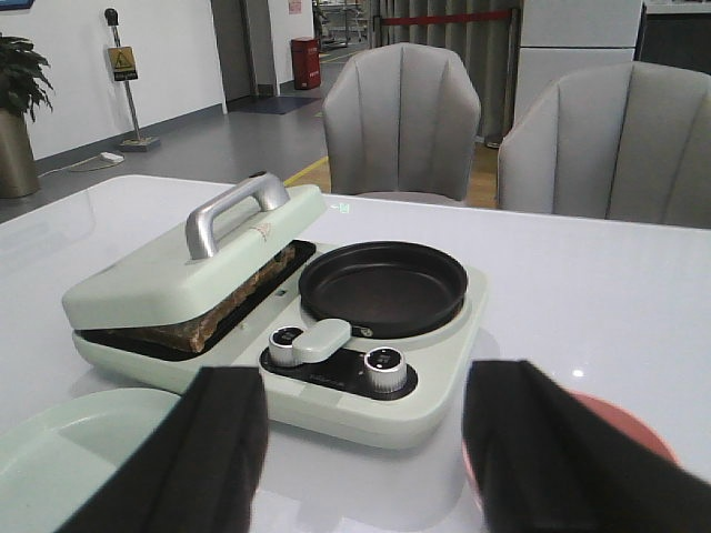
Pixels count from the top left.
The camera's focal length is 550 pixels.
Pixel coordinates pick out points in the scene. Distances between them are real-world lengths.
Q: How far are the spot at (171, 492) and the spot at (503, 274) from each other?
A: 65.9 cm
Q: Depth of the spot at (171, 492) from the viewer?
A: 7.0 cm
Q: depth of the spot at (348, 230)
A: 84.2 cm
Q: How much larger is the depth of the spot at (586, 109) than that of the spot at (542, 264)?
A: 49.9 cm
